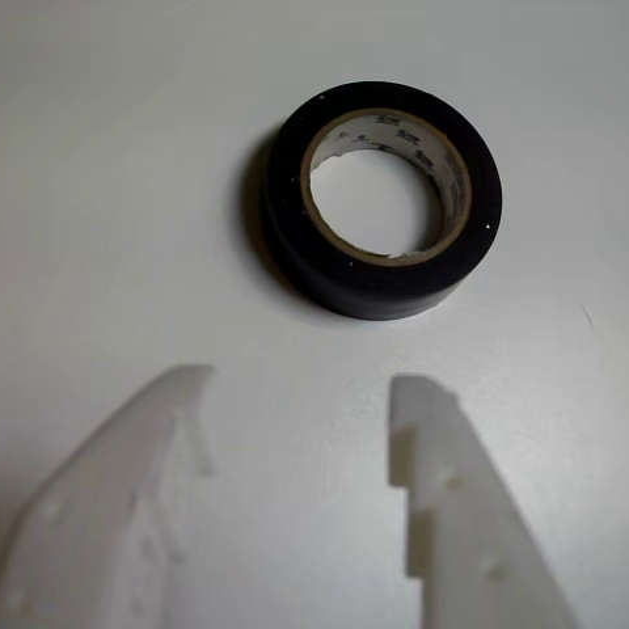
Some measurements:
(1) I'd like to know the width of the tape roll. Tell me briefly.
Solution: Looks like 93mm.
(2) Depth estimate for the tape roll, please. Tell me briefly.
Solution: 119mm from the camera.
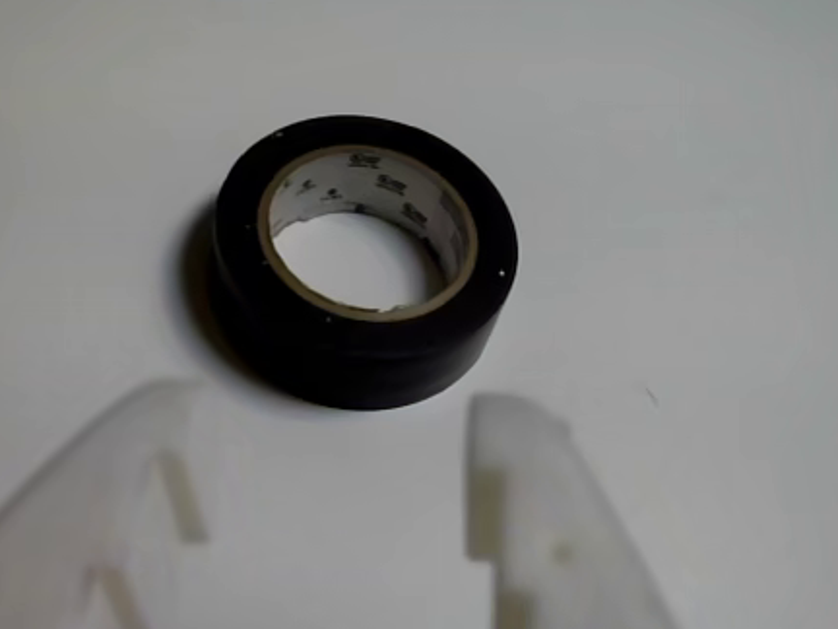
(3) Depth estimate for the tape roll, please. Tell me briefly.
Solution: 214mm from the camera.
